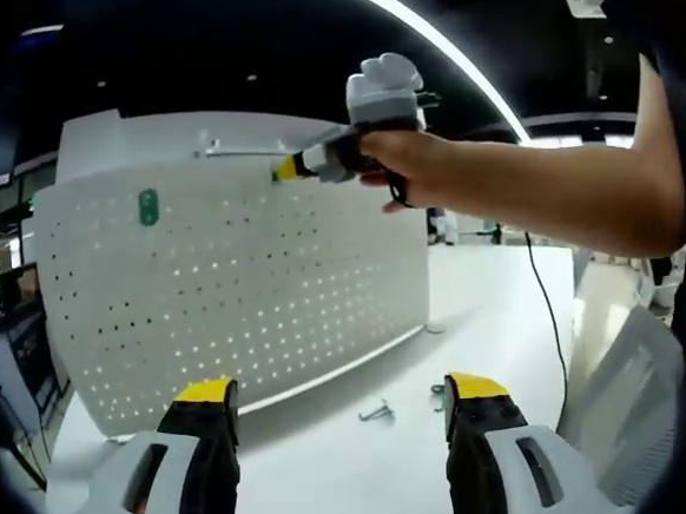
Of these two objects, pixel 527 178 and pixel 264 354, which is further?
pixel 264 354

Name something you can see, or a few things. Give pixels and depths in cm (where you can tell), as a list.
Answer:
- table [487,316]: 56.0 cm
- white pegboard [251,292]: 32.2 cm
- thin metal hook rod [237,153]

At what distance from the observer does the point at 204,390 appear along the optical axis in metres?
0.083

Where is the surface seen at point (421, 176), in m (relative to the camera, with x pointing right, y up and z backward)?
(0.065, 0.067, -0.194)

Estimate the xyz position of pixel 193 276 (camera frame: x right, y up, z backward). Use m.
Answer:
(-0.186, -0.023, -0.273)

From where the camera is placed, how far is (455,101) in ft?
10.177

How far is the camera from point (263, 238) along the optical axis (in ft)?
1.077

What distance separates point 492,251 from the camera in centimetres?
146.4

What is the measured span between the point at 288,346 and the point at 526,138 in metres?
5.904

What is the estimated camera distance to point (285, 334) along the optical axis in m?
0.355

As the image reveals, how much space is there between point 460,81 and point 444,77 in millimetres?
300

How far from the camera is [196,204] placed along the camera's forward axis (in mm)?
269

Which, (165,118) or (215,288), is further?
(165,118)

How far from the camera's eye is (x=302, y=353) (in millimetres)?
374

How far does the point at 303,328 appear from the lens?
0.373 metres

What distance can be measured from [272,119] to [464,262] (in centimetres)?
277.5

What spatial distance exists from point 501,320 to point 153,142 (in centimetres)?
314.4

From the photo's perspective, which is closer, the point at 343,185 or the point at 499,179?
the point at 499,179
